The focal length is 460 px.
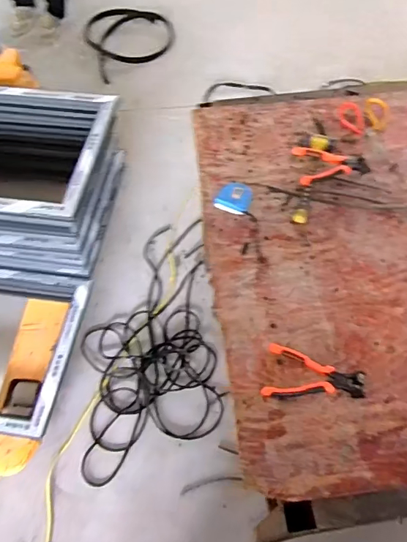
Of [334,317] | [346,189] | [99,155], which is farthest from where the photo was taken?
[99,155]

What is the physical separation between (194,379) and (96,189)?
72.8 centimetres

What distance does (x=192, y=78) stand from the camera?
261.9cm

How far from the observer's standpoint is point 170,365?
62.05 inches

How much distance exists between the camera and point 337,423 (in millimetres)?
741

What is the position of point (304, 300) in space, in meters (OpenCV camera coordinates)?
(0.195, 0.057, 0.888)

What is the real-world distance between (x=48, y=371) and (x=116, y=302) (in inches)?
15.50

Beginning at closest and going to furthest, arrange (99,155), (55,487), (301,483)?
(301,483), (55,487), (99,155)

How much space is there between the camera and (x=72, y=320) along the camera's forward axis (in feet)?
4.96

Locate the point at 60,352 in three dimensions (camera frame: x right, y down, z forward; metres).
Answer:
(-0.447, 0.257, 1.446)

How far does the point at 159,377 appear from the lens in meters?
1.55

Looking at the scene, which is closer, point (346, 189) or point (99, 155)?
point (346, 189)

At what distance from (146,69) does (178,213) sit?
3.690ft

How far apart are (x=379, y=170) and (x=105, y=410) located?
107.5 centimetres

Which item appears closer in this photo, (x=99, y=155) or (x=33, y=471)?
(x=33, y=471)

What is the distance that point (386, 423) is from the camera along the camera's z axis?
73.3cm

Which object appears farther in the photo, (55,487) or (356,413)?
(55,487)

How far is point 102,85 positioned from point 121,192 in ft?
2.89

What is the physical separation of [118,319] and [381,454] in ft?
3.71

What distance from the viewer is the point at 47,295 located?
166.4 centimetres

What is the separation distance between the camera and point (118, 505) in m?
1.33

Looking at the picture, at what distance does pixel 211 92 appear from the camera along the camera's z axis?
2.43 m

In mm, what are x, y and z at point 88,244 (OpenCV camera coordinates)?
(-386, -87, 1568)
